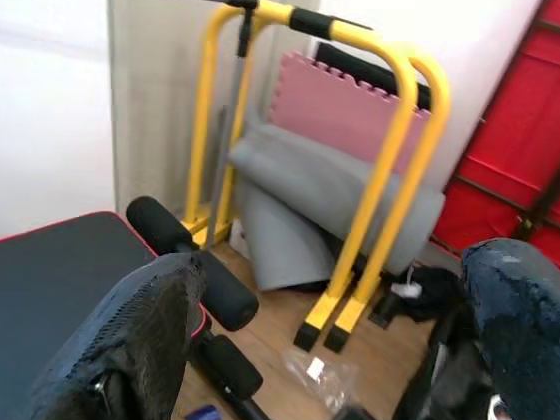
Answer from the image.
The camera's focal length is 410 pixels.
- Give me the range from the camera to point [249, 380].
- Point [249, 380] appears at a camera distance of 74.4 centimeters.
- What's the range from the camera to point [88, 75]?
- Looking through the camera, point [88, 75] is about 84.4 centimeters away.
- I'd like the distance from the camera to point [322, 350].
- The distance between the lens and point [322, 350] is 106.9 centimeters.
